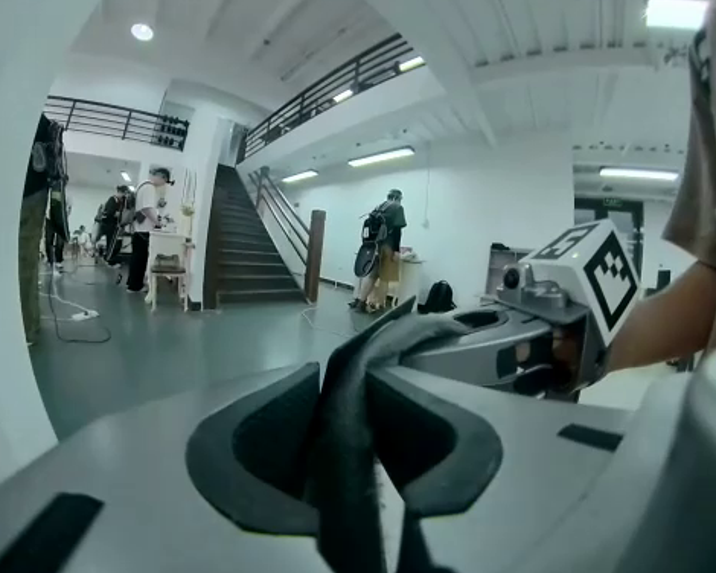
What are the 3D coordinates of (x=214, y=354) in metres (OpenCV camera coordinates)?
(-0.848, 0.429, 1.210)

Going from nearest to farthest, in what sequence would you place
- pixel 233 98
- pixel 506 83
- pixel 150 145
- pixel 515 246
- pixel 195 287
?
1. pixel 506 83
2. pixel 195 287
3. pixel 515 246
4. pixel 150 145
5. pixel 233 98

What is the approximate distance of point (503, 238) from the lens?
2.265 metres

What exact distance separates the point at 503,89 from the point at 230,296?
10.089ft

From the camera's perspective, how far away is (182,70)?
2.723 meters

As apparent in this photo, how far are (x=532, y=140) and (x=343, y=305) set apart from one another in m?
2.831

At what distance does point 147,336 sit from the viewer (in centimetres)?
117.0

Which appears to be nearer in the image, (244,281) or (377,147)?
(244,281)

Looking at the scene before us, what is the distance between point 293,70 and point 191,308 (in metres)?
5.477

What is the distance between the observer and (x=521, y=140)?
1974mm

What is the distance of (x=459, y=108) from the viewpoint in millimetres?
1820

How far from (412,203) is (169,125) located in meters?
5.348

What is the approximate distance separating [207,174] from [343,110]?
5.597 feet

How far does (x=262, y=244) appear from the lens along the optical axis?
2.971 m

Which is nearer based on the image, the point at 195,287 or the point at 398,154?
the point at 195,287

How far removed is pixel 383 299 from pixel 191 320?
6.134 feet

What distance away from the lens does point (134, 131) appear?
8.465ft

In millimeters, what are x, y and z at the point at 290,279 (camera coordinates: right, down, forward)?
(-847, -77, 2791)

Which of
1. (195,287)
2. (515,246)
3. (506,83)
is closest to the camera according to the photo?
(506,83)

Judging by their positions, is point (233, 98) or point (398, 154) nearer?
point (398, 154)

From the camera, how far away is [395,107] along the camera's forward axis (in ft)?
5.919

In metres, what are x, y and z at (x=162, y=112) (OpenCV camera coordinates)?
(-4.217, -3.738, 3.067)

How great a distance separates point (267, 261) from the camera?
109.46 inches
